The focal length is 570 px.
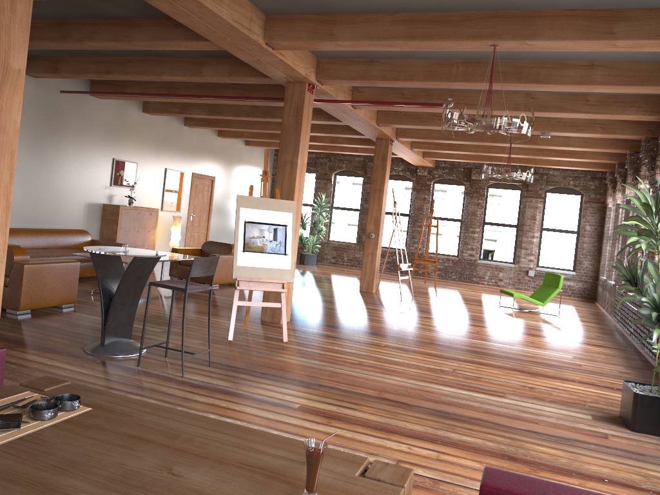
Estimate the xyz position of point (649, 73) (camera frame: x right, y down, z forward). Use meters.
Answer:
(3.31, -1.53, 5.92)

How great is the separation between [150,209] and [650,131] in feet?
29.5

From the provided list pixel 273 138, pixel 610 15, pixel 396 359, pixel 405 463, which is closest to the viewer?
pixel 405 463

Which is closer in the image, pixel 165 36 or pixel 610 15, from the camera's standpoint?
pixel 610 15

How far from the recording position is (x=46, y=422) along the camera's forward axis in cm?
213

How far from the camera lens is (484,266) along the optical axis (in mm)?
15355

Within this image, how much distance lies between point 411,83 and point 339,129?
16.2 ft

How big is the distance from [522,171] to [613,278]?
206 inches

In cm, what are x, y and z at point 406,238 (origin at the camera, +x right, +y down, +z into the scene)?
(217, 48, 1624)

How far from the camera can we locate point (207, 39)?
6017mm

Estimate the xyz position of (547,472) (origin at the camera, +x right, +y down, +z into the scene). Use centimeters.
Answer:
(135, 156, 353)

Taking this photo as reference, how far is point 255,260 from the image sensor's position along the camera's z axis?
250 inches

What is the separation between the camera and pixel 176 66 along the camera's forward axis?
7.88m

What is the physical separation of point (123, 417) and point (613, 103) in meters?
7.16

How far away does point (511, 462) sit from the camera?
3632mm

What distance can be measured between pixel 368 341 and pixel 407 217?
9.72 m

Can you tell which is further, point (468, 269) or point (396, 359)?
point (468, 269)

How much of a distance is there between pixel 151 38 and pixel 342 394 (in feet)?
14.1

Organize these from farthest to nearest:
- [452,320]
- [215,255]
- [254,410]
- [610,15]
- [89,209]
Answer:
[89,209] > [215,255] > [452,320] > [610,15] > [254,410]

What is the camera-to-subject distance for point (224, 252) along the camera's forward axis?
1047 cm

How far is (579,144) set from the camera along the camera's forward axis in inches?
401

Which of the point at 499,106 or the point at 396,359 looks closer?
the point at 499,106

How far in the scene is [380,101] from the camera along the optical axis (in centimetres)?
773
